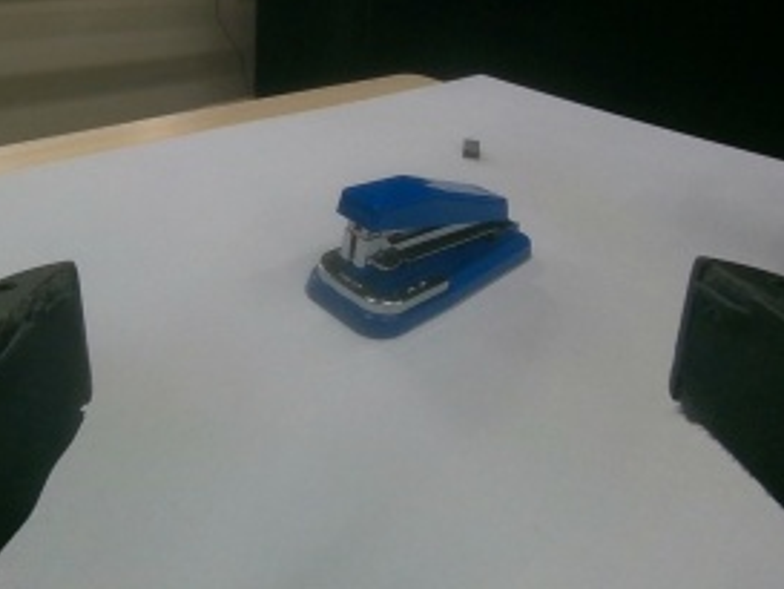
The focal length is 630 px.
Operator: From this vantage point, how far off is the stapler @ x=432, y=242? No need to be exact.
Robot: ~31 centimetres.
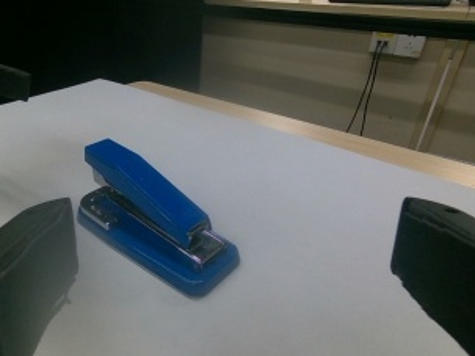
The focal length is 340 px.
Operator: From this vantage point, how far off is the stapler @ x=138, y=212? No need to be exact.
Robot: ~24 centimetres.
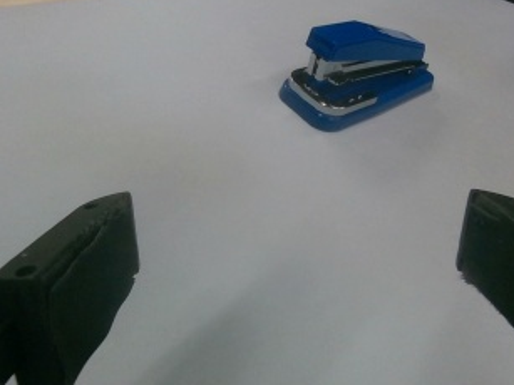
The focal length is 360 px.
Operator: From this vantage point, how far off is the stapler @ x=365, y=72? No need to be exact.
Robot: ~26 centimetres.
